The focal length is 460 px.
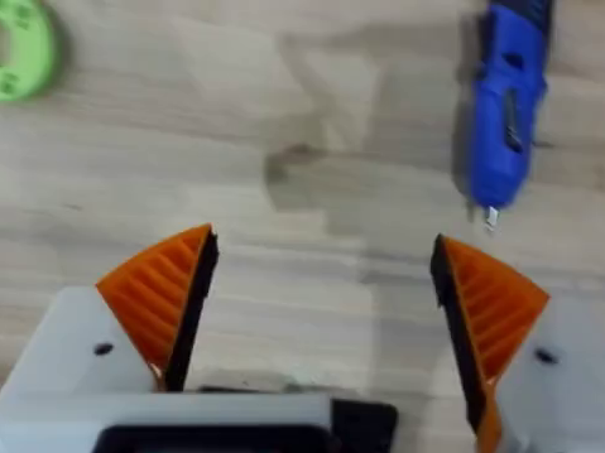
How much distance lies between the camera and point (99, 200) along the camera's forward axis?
16.02 inches

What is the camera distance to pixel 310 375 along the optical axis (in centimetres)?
44.8

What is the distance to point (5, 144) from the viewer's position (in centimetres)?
39.7

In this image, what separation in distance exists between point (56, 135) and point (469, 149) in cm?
34.7

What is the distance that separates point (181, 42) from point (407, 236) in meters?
0.249

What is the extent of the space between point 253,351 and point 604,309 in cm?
33.4

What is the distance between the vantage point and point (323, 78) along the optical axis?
37.7 cm

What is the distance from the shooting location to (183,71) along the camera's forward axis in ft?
1.241

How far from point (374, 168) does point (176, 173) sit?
169 mm

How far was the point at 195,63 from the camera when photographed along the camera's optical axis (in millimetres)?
376

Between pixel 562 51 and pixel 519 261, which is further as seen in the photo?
pixel 519 261

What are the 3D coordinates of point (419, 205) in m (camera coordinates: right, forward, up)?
(0.103, 0.402, 0.019)

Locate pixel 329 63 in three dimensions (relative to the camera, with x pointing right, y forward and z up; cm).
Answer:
(2.2, 37.4, 13.3)

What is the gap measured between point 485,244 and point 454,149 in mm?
92

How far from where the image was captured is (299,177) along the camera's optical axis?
1.305ft

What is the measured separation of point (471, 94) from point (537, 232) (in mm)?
139

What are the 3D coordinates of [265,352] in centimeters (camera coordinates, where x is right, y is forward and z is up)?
(-3.4, 44.2, -12.0)

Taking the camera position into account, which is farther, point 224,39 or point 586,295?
point 586,295

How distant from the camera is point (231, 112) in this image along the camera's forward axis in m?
0.386

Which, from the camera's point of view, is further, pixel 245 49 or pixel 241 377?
pixel 241 377

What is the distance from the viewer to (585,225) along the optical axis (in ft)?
1.320
